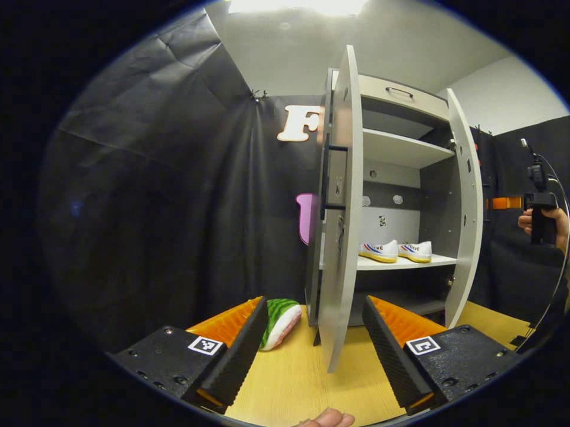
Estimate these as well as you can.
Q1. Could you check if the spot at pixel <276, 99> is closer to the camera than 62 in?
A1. Yes.

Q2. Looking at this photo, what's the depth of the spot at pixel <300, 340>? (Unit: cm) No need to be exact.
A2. The spot at pixel <300, 340> sits about 48 cm away.

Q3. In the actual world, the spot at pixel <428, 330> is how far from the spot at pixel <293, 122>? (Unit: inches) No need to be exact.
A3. It's about 44 in.

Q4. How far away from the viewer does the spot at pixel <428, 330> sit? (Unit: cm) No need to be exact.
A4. Close to 6 cm.

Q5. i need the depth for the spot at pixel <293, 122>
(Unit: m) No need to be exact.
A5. About 0.96 m from the camera.

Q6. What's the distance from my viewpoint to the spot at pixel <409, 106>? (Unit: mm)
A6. 481 mm, roughly.

